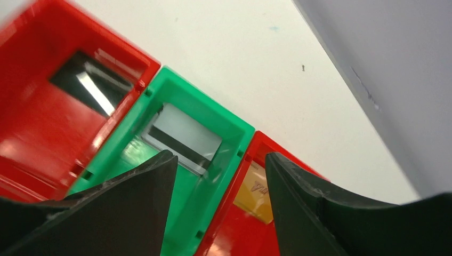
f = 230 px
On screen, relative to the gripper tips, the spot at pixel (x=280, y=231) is lower.
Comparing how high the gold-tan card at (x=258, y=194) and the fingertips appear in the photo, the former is lower.
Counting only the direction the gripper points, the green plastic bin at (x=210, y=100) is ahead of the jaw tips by 0.10 metres.
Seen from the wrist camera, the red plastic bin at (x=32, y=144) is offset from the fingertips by 0.20 metres to the left.
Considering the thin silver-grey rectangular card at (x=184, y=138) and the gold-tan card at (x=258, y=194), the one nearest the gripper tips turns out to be the thin silver-grey rectangular card.
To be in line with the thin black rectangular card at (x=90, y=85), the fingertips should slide 0.16 metres to the left.
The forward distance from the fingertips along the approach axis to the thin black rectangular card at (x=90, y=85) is 0.13 metres.
